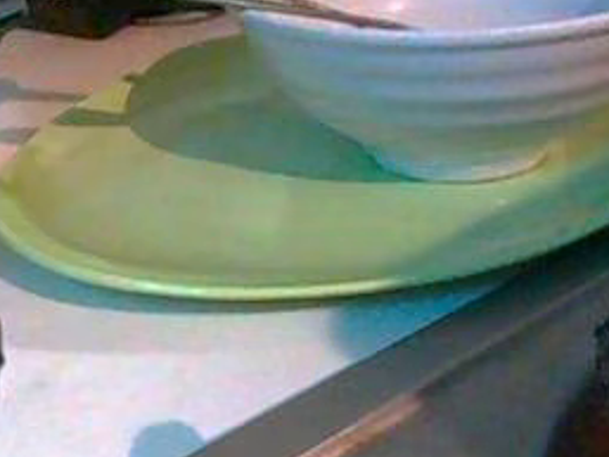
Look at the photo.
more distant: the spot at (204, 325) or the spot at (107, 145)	the spot at (107, 145)
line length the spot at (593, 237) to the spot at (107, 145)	18.5 centimeters
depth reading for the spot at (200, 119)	39.0 centimeters
